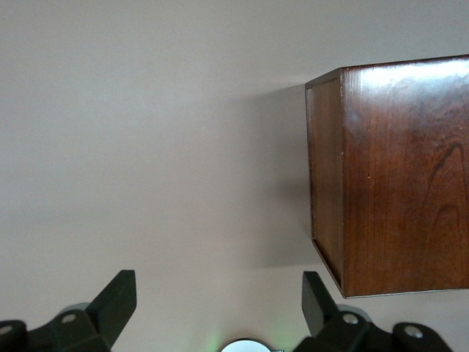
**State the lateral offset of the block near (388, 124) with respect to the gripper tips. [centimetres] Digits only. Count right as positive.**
+21.6

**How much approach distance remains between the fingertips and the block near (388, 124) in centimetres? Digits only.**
23.0

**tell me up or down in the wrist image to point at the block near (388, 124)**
up

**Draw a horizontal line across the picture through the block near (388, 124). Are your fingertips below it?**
yes

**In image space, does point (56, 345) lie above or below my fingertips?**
below

